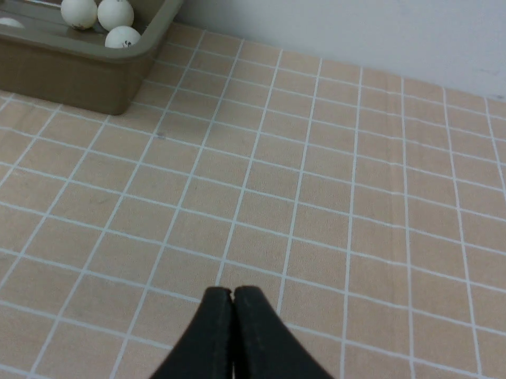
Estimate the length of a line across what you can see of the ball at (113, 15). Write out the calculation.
Actual span ≈ 3.9 cm
Edges: (98, 15), (133, 15)
Apparent span = 133 - 98 = 35 px
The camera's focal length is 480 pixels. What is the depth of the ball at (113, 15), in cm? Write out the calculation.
Depth = focal length × actual span / apparent span = 480 × 3.9 / 35 = 53.5 cm
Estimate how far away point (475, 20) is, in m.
0.503
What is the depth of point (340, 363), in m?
0.324
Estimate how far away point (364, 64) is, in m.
0.573
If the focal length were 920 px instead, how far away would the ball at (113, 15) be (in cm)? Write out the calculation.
Depth = focal length × actual span / apparent span = 920 × 3.9 / 35 = 102.5 cm
